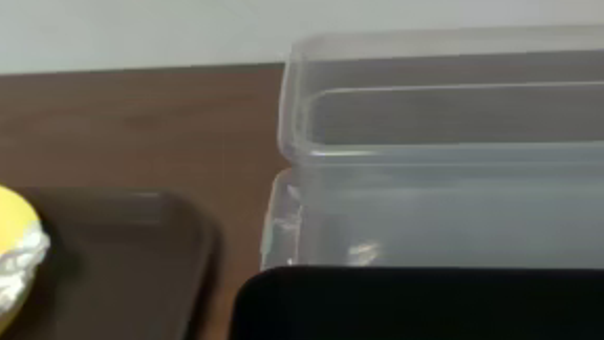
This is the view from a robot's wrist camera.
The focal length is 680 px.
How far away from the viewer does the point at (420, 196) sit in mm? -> 380 mm
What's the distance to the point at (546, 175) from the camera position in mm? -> 380 mm
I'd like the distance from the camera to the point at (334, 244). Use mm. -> 374 mm
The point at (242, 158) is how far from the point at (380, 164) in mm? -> 146 mm
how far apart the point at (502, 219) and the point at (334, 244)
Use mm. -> 89 mm
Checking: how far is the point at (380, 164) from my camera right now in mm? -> 353 mm
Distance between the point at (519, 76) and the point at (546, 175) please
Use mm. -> 56 mm
